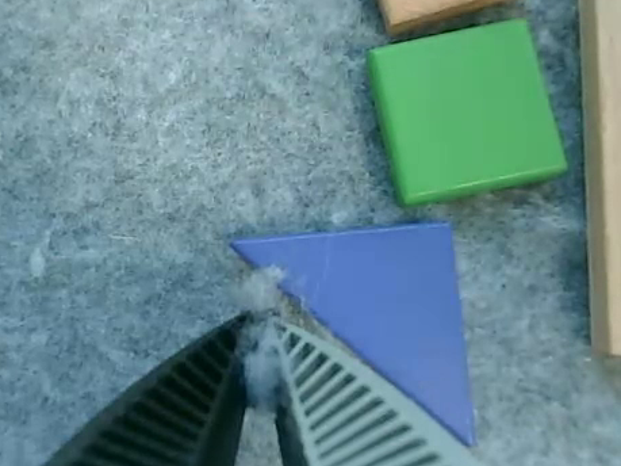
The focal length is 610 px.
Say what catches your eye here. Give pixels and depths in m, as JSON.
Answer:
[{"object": "green square", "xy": [464, 107], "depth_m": 0.131}, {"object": "dark blue triangle", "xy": [383, 305], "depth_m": 0.127}]

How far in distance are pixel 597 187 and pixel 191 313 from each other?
0.299 feet

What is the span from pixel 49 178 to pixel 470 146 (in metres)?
0.097

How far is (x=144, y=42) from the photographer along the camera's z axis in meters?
0.146

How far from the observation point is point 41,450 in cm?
13.7

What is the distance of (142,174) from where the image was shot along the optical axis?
14.2 centimetres

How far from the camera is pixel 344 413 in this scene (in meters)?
0.094

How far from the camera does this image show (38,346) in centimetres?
13.9

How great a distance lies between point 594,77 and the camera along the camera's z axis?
0.131m

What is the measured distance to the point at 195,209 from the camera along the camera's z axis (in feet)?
0.462

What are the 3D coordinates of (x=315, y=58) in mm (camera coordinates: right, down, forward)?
(1, -41, 143)

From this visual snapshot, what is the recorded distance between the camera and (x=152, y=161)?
0.467 ft

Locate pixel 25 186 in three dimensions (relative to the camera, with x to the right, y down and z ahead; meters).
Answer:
(-0.068, -0.011, 0.144)

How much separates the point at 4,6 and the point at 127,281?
7.6cm

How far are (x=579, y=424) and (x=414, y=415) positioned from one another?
2.27 inches
